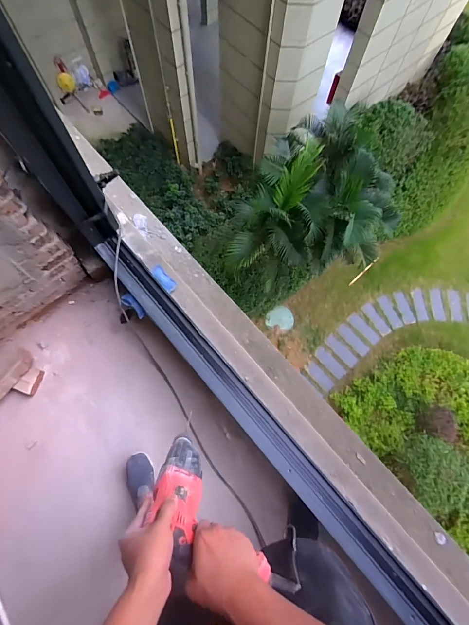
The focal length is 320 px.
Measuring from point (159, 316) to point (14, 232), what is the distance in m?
0.534

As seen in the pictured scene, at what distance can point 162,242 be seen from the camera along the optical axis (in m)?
1.529

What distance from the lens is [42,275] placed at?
1.230 m

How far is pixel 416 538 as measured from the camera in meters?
1.175

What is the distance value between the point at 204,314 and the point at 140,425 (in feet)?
1.823

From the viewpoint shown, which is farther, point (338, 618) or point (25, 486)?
point (25, 486)

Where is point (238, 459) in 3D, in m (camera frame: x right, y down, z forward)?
(0.016, 0.582, 1.263)

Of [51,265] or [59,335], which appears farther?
[59,335]

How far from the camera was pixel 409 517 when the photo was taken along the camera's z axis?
3.935 ft

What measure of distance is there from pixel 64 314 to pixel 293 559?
1.278 m

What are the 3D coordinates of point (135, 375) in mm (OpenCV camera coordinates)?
(-431, 274, 1384)

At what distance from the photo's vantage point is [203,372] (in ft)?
3.760

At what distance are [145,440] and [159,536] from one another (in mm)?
894

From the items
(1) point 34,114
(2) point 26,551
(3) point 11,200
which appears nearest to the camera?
(1) point 34,114

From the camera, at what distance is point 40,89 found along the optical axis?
2.427ft

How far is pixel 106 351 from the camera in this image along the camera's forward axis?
55.75 inches

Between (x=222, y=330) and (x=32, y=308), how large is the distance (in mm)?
819

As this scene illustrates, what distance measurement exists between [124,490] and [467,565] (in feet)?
4.216

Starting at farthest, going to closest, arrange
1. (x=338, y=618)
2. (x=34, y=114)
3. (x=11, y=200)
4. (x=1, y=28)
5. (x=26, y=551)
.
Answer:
1. (x=26, y=551)
2. (x=11, y=200)
3. (x=34, y=114)
4. (x=1, y=28)
5. (x=338, y=618)

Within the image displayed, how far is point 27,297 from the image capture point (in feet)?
4.163

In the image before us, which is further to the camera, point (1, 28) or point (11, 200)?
point (11, 200)

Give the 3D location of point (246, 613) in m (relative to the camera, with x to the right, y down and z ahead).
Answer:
(0.016, 0.395, 0.417)

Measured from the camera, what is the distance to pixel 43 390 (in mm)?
1335
